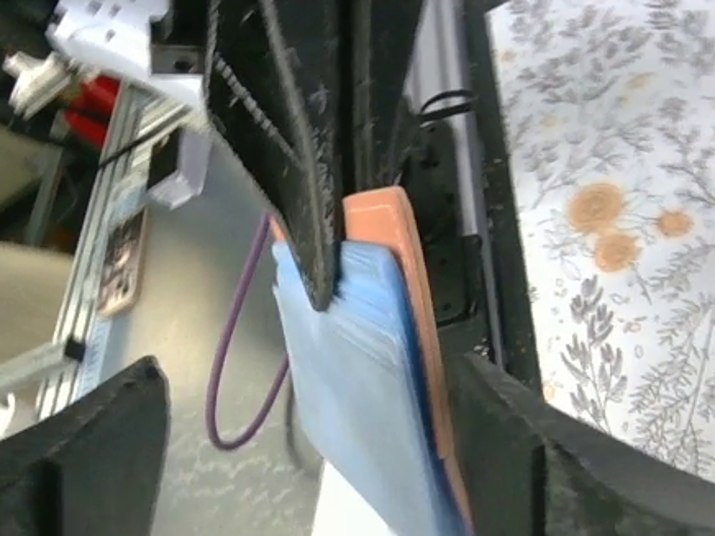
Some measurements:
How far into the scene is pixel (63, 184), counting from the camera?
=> 265.5 cm.
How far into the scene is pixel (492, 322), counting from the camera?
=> 51.3 cm.
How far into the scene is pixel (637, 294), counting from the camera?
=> 45.4 cm.
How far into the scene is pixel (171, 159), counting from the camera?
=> 83.1 cm.
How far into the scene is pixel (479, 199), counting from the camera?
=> 57.4 cm.
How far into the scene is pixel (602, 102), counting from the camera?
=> 54.3 cm.
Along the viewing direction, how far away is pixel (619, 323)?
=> 45.1 cm.
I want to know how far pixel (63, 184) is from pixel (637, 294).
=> 258.0 cm.
